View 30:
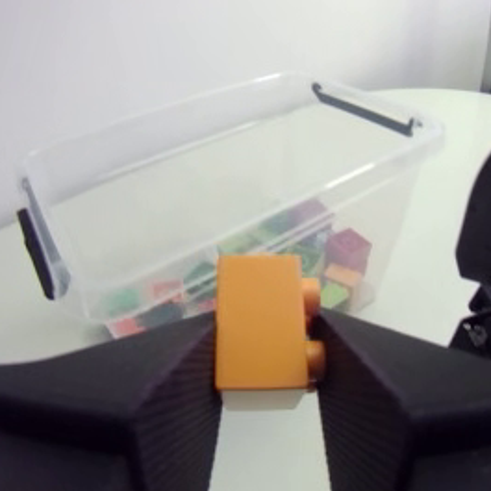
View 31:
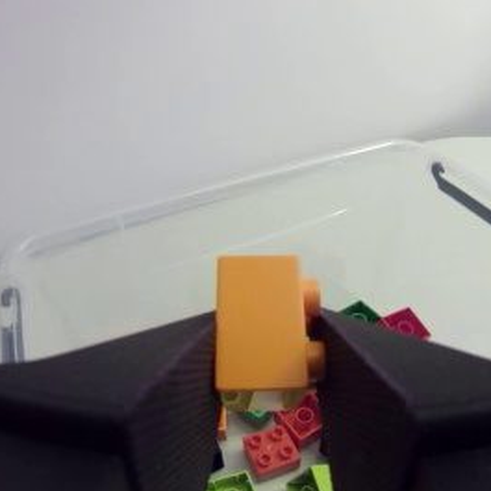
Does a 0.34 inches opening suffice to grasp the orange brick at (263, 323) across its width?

Nope

